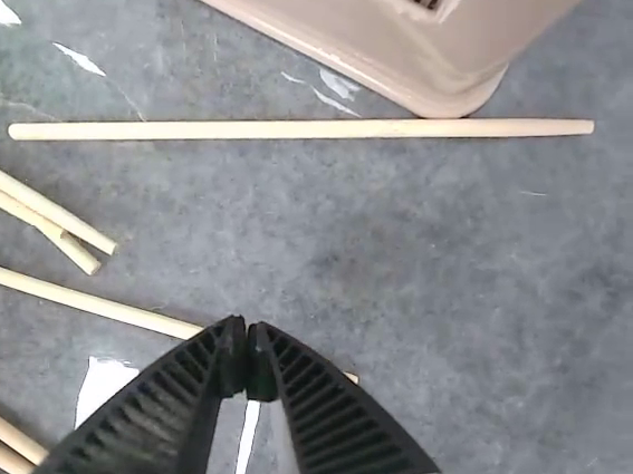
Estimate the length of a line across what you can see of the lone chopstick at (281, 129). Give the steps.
Physical span ≈ 19.9 cm
Endpoints: (8, 131), (593, 127)
Span in pixels = √((593 - 8)² + (131 - 127)²) = 585 px
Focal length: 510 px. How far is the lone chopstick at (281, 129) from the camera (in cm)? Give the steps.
Depth = focal length · physical span / span in pixels = 510 · 19.9 / 585 = 17.3 cm
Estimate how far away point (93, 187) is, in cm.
18.2
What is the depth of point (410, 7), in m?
0.116
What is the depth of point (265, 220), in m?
0.175
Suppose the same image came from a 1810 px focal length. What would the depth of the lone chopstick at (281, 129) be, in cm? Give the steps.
Depth = focal length · physical span / span in pixels = 1810 · 19.9 / 585 = 61.6 cm
